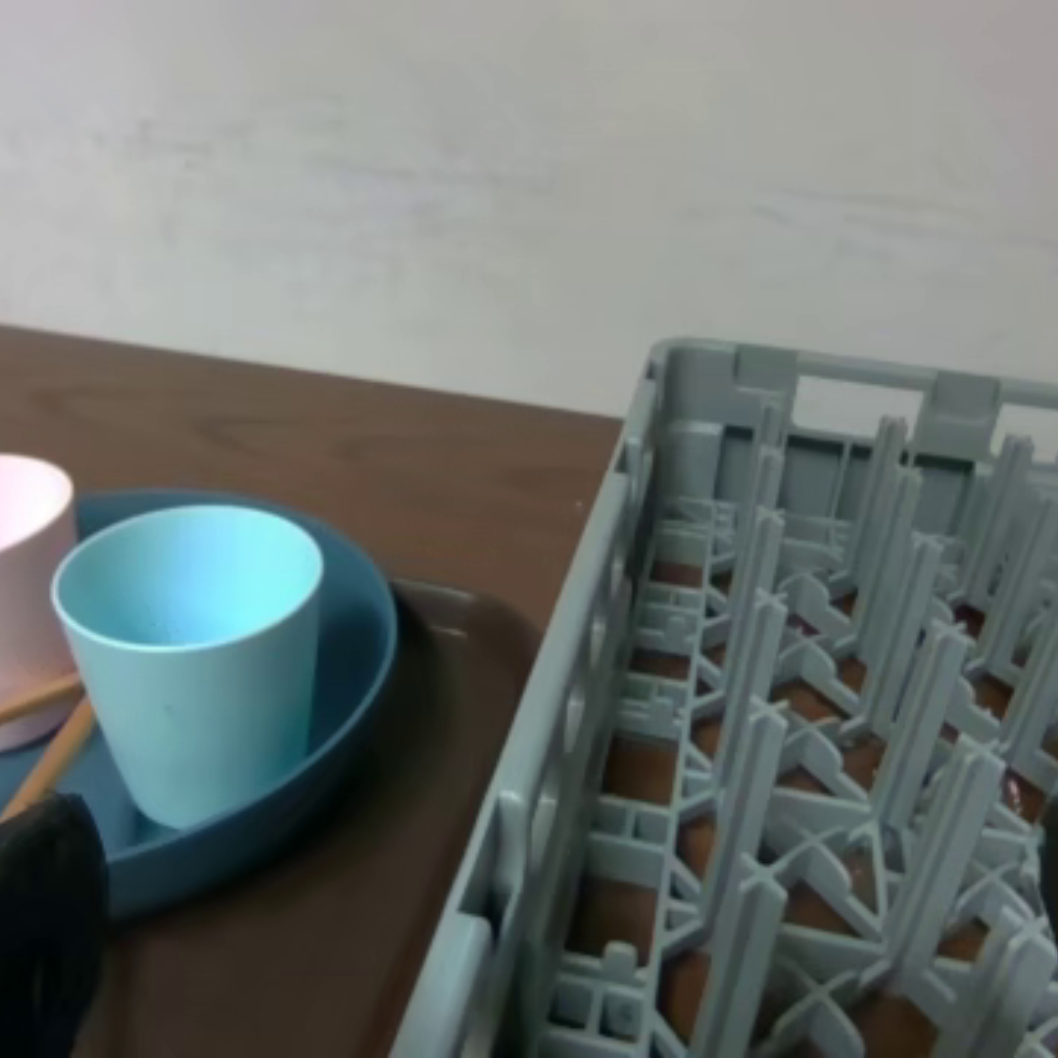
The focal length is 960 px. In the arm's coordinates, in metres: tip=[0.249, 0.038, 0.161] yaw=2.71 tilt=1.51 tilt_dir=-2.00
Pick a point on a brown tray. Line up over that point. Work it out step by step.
Brown tray: at (271, 971)
Where the gripper would land: below the picture
Error right in the picture ≈ -0.073 m
Error up in the picture ≈ 0.109 m
Picture right, in the arm's axes = (cos(yaw), sin(yaw)) = (cos(2.71), sin(2.71)) = (-0.908, 0.418)
Picture up, in the arm's axes = (-sin(yaw), cos(yaw)) = (-0.418, -0.908)
Move = error right * picture right + error up * picture up = -0.073 * (-0.908, 0.418) + 0.109 * (-0.418, -0.908) = (0.021, -0.129) m
Goal = tip + move = (0.249, 0.038) + (0.021, -0.129) = (0.270, -0.091) m
Distance to move = sqrt(0.021^2 + (-0.129)^2) = 0.131 m
Lined up already (within 0.02 m)? 0.131 >= 0.02, so no
